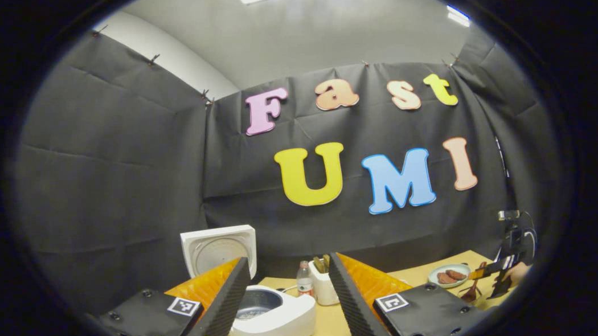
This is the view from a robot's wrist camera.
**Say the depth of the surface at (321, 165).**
Approximately 90.7 centimeters

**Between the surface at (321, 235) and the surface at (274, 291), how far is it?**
Approximately 40.3 centimeters

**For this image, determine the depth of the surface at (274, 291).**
Approximately 49.6 centimeters

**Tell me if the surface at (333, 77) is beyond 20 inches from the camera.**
Yes

